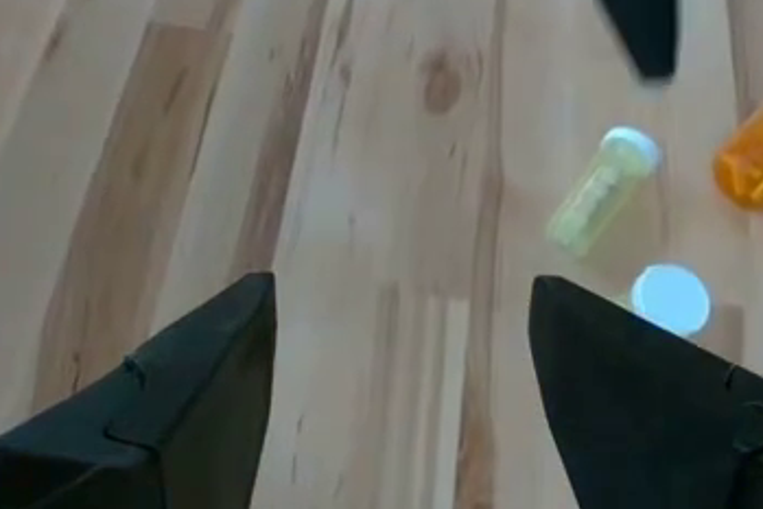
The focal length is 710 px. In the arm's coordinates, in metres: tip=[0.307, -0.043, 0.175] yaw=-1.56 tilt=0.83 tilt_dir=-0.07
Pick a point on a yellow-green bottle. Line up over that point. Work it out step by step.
Yellow-green bottle: at (626, 158)
Spot straight below the gripper: (339, 455)
Gap right in the picture ≈ 0.131 m
Gap up in the picture ≈ 0.130 m
Picture right, in the arm's axes = (cos(yaw), sin(yaw)) = (cos(-1.56), sin(-1.56)) = (0.011, -1.000)
Picture up, in the arm's axes = (-sin(yaw), cos(yaw)) = (1.000, 0.011)
Move = gap right × picture right + gap up × picture up = 0.131 × (0.011, -1.000) + 0.130 × (1.000, 0.011) = (0.131, -0.130) m
Target = tip + move = (0.307, -0.043) + (0.131, -0.130) = (0.438, -0.173) m
Length of the move = √(0.131² + (-0.130)²) = 0.185 m
Lined up already (within 0.02 m)? 0.185 ≥ 0.02, so no
